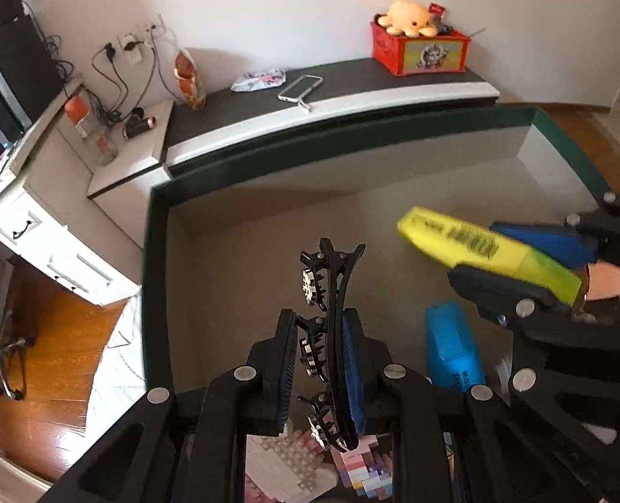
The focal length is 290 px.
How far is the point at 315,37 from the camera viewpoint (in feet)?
2.71

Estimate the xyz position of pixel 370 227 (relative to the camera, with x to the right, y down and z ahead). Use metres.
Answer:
(0.037, -0.015, 0.172)

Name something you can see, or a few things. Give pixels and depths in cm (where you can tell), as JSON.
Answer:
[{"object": "copper cylinder", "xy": [606, 282]}, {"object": "black hair clip", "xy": [335, 282]}, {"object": "blue pack", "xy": [452, 348], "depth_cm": 11.3}]

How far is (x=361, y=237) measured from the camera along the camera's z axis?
17.0cm

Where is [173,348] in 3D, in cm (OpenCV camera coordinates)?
(-6.3, 4.5, 11.7)

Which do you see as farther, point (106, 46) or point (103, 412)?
point (106, 46)

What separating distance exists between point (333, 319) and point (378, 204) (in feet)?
0.31

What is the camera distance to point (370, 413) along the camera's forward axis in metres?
0.07

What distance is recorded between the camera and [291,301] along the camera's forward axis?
15.5 centimetres

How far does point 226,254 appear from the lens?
0.17 metres

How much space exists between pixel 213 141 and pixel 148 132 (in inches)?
10.20

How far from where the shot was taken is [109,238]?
0.80 metres

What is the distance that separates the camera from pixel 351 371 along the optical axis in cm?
8.2

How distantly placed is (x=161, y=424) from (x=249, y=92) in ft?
3.30

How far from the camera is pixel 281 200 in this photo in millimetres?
172

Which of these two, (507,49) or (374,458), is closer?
(374,458)

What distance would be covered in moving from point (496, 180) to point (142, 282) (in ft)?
0.78

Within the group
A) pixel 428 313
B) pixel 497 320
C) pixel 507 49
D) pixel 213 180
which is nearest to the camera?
pixel 497 320
